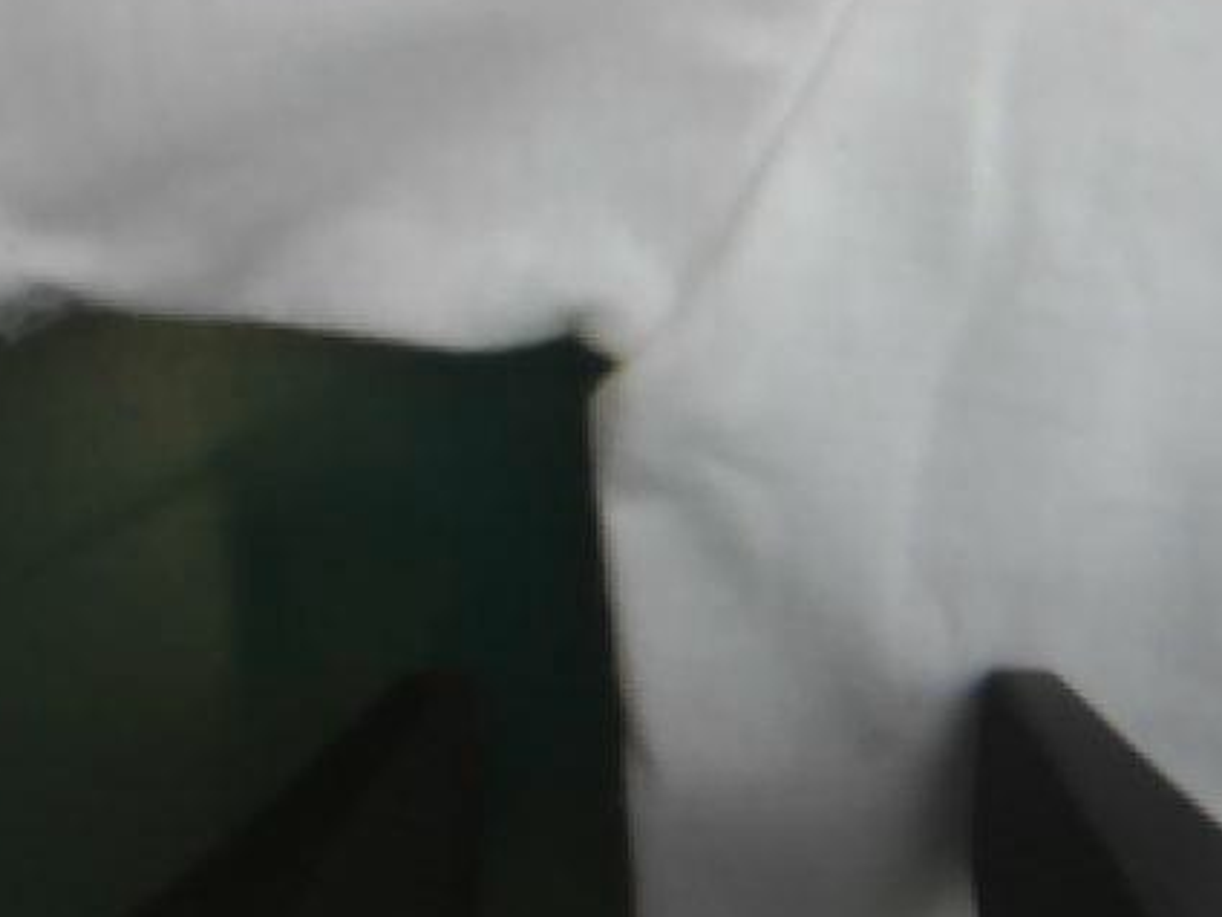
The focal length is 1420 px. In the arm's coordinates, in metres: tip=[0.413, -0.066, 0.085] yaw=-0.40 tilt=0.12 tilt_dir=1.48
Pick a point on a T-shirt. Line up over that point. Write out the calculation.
T-shirt: at (1113, 211)
Where the gripper would land: (745, 757)
Offset right in the picture ≈ 0.030 m
Offset up in the picture ≈ 0.045 m
Picture right, in the arm's axes = (cos(yaw), sin(yaw)) = (cos(-0.40), sin(-0.40)) = (0.921, -0.389)
Picture up, in the arm's axes = (-sin(yaw), cos(yaw)) = (0.389, 0.921)
Move = offset right × picture right + offset up × picture up = 0.030 × (0.921, -0.389) + 0.045 × (0.389, 0.921) = (0.045, 0.030) m
Target = tip + move = (0.413, -0.066) + (0.045, 0.030) = (0.458, -0.036) m
Length of the move = √(0.045² + 0.030²) = 0.054 m
Lined up before the move (within 0.02 m)? 0.054 ≥ 0.02, so no
